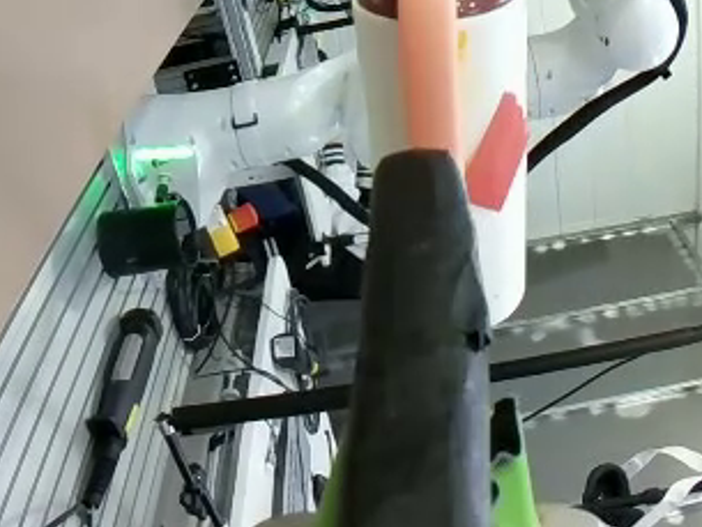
* **depth to the spot at pixel (226, 311) (feet):** 4
* **depth to the spot at pixel (199, 51) (feet):** 8
* **depth to the spot at pixel (180, 86) (feet):** 8
* **depth to the spot at pixel (689, 205) (feet):** 16
* **depth to the spot at pixel (176, 247) (feet):** 3
* **depth to the spot at pixel (187, 79) (feet):** 8
* **the spot at pixel (583, 185) distance to camera (feet):** 16
* **the spot at pixel (180, 86) to the spot at pixel (689, 205) straight line (feet):** 12
